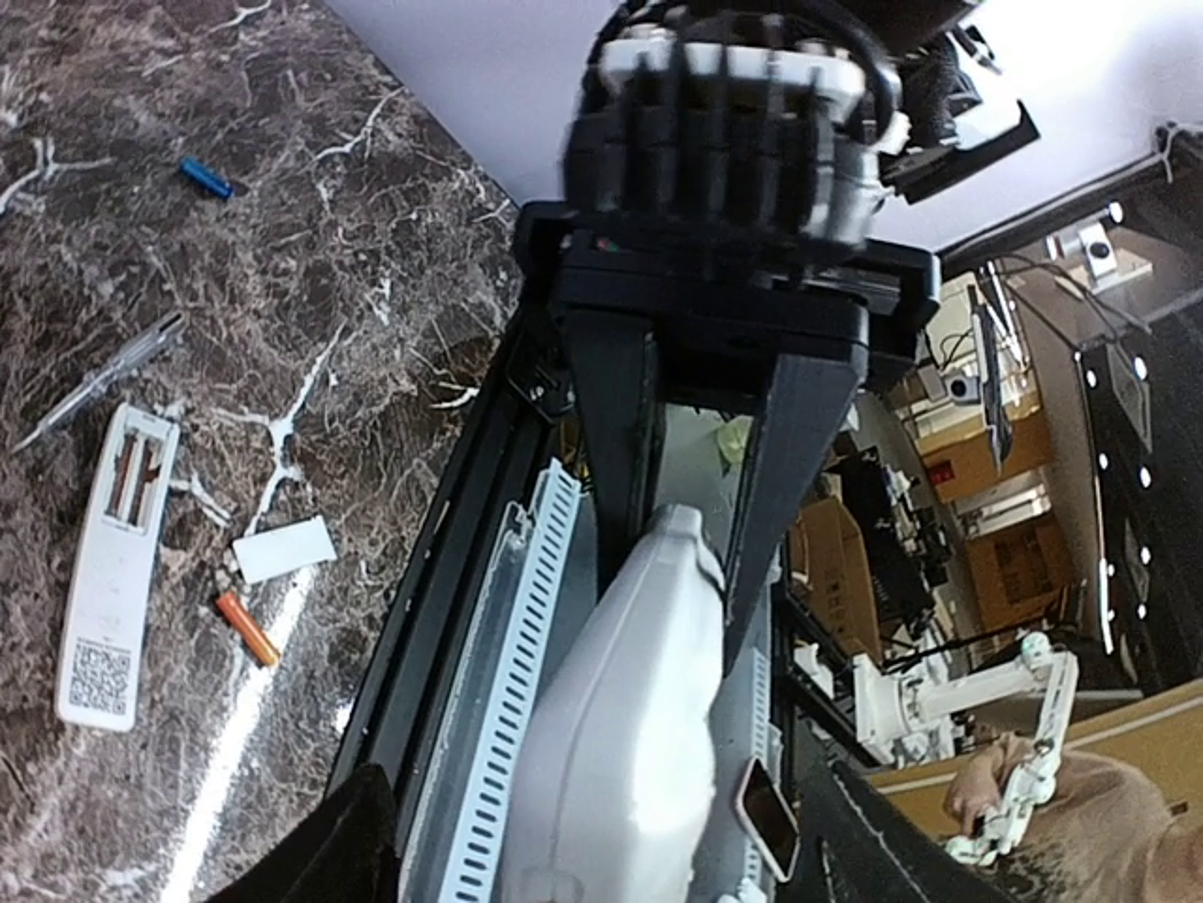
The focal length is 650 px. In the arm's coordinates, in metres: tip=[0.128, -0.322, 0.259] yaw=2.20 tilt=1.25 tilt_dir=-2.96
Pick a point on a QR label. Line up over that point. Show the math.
QR label: pixel (98, 668)
Where the gripper would land: (161, 778)
Gap right in the picture ≈ -0.043 m
Gap up in the picture ≈ 0.036 m
Picture right, in the arm's axes = (cos(yaw), sin(yaw)) = (cos(2.20), sin(2.20)) = (-0.589, 0.808)
Picture up, in the arm's axes = (-sin(yaw), cos(yaw)) = (-0.808, -0.589)
Move = gap right × picture right + gap up × picture up = -0.043 × (-0.589, 0.808) + 0.036 × (-0.808, -0.589) = (-0.004, -0.056) m
Goal = tip + move = (0.128, -0.322) + (-0.004, -0.056) = (0.124, -0.378) m
Length of the move = √((-0.004)² + (-0.056)²) = 0.056 m
Lined up before moving (within 0.02 m)? 0.056 ≥ 0.02, so no
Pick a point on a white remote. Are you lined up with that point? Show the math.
White remote: pixel (119, 544)
Where the gripper would land: (161, 778)
Gap right in the picture ≈ -0.050 m
Gap up in the picture ≈ 0.092 m
Picture right, in the arm's axes = (cos(yaw), sin(yaw)) = (cos(2.20), sin(2.20)) = (-0.589, 0.808)
Picture up, in the arm's axes = (-sin(yaw), cos(yaw)) = (-0.808, -0.589)
Move = gap right × picture right + gap up × picture up = -0.050 × (-0.589, 0.808) + 0.092 × (-0.808, -0.589) = (-0.045, -0.095) m
Goal = tip + move = (0.128, -0.322) + (-0.045, -0.095) = (0.083, -0.417) m
Length of the move = √((-0.045)² + (-0.095)²) = 0.105 m
Lined up (within 0.02 m)? 0.105 ≥ 0.02, so no
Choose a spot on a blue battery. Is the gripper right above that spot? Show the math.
Blue battery: pixel (190, 164)
Where the gripper would land: (161, 778)
Gap right in the picture ≈ -0.114 m (as if seen from straight overhead; perspective puts the point's pixel right of the landing spot)
Gap up in the picture ≈ 0.336 m
Picture right, in the arm's axes = (cos(yaw), sin(yaw)) = (cos(2.20), sin(2.20)) = (-0.589, 0.808)
Picture up, in the arm's axes = (-sin(yaw), cos(yaw)) = (-0.808, -0.589)
Move = gap right × picture right + gap up × picture up = -0.114 × (-0.589, 0.808) + 0.336 × (-0.808, -0.589) = (-0.204, -0.290) m
Goal = tip + move = (0.128, -0.322) + (-0.204, -0.290) = (-0.076, -0.612) m
Length of the move = √((-0.204)² + (-0.290)²) = 0.355 m
Lined up (within 0.02 m)? 0.355 ≥ 0.02, so no
